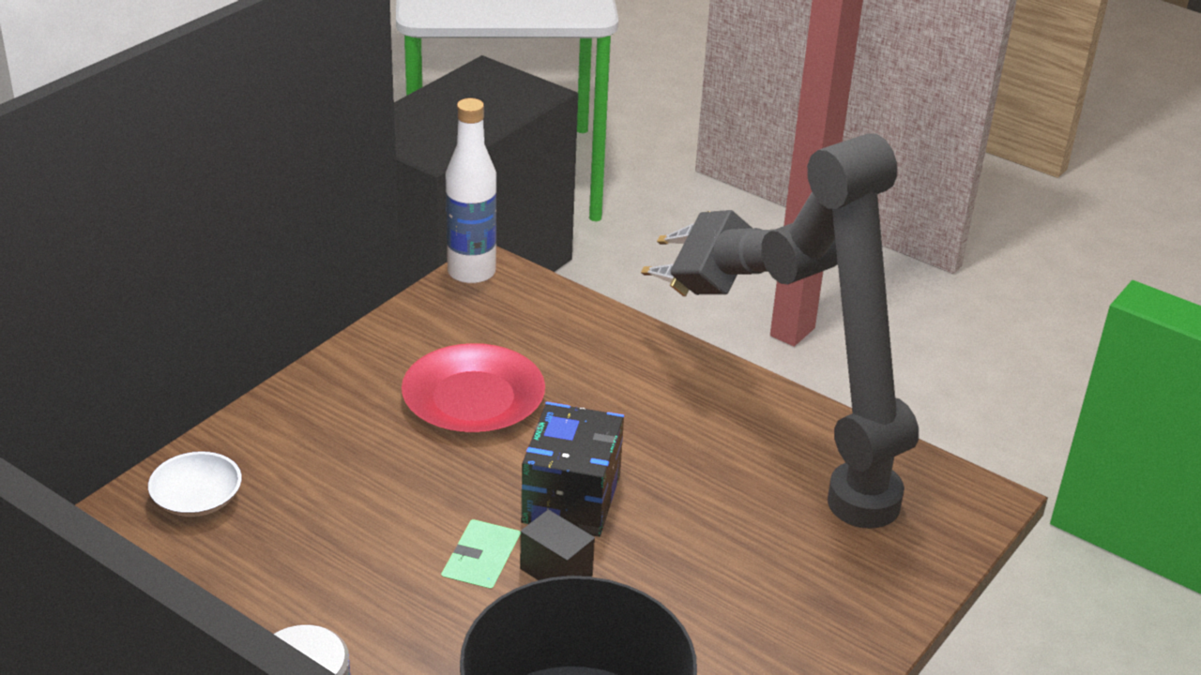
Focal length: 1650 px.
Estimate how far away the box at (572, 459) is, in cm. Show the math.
Actual span ≈ 11.7 cm
Edges: (562, 517), (582, 408)
Span in the image = √((582 - 562)² + (517 - 408)²) = 111 px
Depth = focal length · actual span / span in the image = 1650 · 11.7 / 111 = 173.9 cm
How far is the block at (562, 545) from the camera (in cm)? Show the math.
Actual span ≈ 7.3 cm
Edges: (520, 545), (594, 545)
Span in the image = 594 - 520 = 74 px
Depth = focal length · actual span / span in the image = 1650 · 7.3 / 74 = 162.8 cm
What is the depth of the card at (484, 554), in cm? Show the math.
Actual span ≈ 5.2 cm
Edges: (459, 542), (503, 564)
Span in the image = √((503 - 459)² + (564 - 542)²) = 49 px
Depth = focal length · actual span / span in the image = 1650 · 5.2 / 49 = 175.1 cm
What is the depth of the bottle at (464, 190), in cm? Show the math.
Actual span ≈ 5.9 cm
Edges: (446, 190), (495, 190)
Span in the image = 495 - 446 = 49 px
Depth = focal length · actual span / span in the image = 1650 · 5.9 / 49 = 198.7 cm
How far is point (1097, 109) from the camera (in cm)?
402.2
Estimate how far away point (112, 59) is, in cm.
171.8
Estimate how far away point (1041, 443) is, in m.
2.976
